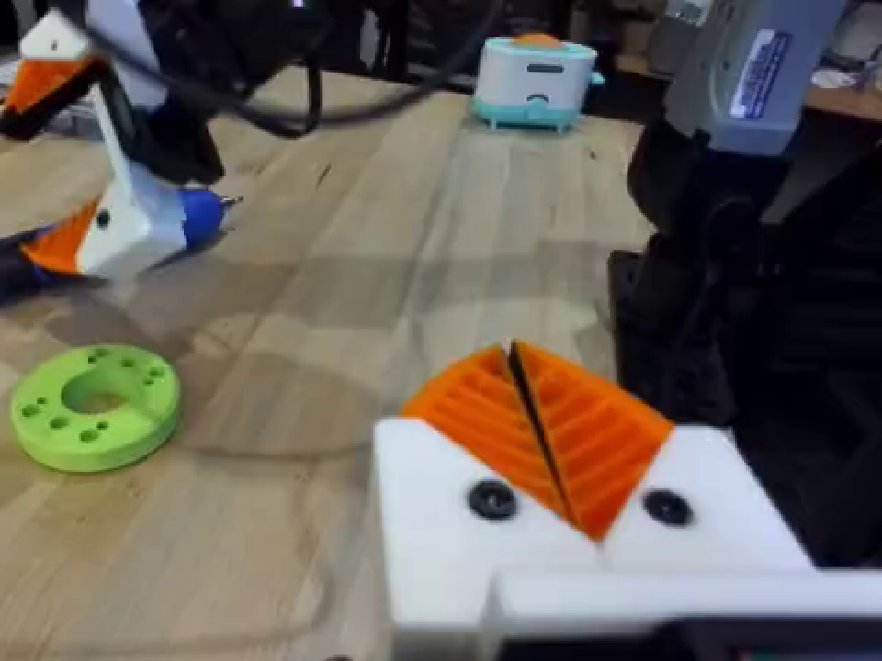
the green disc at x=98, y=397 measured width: 8.7 cm
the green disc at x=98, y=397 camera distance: 38.9 cm
